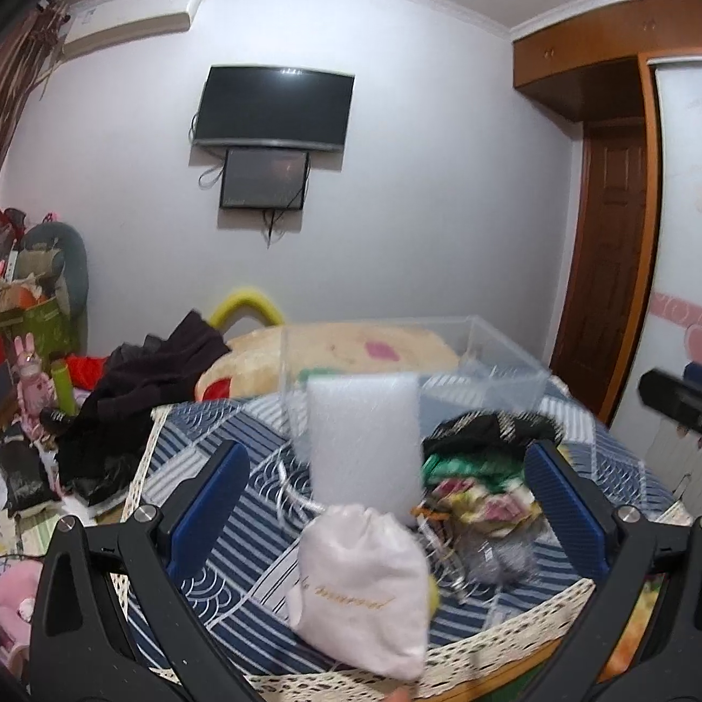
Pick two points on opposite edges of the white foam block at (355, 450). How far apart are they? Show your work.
Physical span ≈ 7.5 cm
Opposite edges: (310, 453), (421, 448)
Span in pixels = √((421 - 310)² + (453 - 448)²) = 111 px
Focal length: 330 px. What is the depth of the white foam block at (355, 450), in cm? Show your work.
Distance = focal length · physical span / span in pixels = 330 · 7.5 / 111 = 22.3 cm
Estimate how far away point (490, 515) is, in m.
0.180
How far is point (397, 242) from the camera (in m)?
1.661
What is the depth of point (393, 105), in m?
1.372
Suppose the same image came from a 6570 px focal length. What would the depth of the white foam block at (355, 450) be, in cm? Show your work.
Distance = focal length · physical span / span in pixels = 6570 · 7.5 / 111 = 443.9 cm
